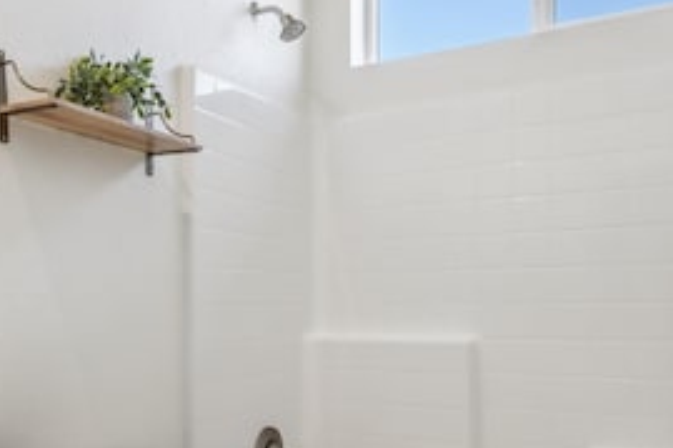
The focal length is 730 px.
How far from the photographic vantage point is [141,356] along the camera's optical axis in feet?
5.97

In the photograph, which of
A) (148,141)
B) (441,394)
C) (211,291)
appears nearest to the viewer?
(148,141)

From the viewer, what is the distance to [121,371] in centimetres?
174

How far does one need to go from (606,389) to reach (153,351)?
1.38 meters

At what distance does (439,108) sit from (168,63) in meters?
1.01

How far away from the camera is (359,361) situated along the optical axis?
2585 millimetres

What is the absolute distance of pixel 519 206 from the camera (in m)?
2.51

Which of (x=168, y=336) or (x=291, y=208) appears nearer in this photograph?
(x=168, y=336)

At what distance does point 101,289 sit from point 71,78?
490mm

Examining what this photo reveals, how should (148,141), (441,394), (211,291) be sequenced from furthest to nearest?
1. (441,394)
2. (211,291)
3. (148,141)

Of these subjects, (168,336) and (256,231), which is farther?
(256,231)

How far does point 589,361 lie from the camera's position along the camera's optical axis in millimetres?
2365

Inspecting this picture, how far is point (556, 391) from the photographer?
2.38 metres

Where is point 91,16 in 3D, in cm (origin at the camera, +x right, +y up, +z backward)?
(-59, 49, -175)

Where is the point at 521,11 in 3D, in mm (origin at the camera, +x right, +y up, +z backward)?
(602, 706, -2729)

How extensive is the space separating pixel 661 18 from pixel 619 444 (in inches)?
50.4

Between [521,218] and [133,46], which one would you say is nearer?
[133,46]

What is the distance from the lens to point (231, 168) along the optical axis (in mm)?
2249

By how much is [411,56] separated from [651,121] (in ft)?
2.63

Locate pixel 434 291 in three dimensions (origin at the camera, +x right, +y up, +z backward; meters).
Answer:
(0.32, -0.24, -2.58)

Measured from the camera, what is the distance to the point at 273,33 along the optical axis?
2.60 meters

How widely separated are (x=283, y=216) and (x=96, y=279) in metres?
0.96

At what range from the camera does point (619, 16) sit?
2.51m
